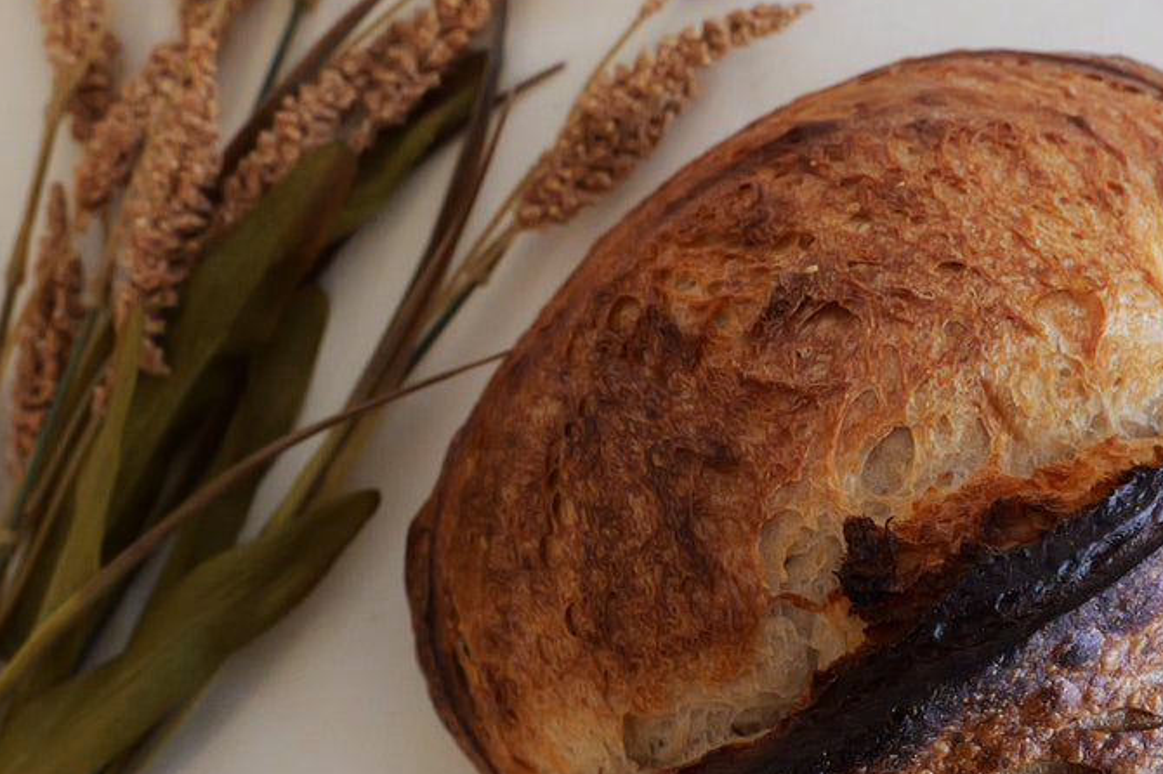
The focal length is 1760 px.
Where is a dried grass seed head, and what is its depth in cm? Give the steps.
Pixel: (634, 113)
Endpoints: (516, 219), (802, 6)
Span in pixels = √((802 − 516)² + (219 − 6)²) = 357 px
Physical span ≈ 7.2 cm
Depth = focal length × physical span ÷ span in pixels = 1760 × 7.2 ÷ 357 = 35.5 cm
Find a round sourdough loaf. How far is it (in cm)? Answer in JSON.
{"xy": [990, 596], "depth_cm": 26.6}
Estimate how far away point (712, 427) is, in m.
0.283
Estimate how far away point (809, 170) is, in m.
0.295
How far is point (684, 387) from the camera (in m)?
0.288
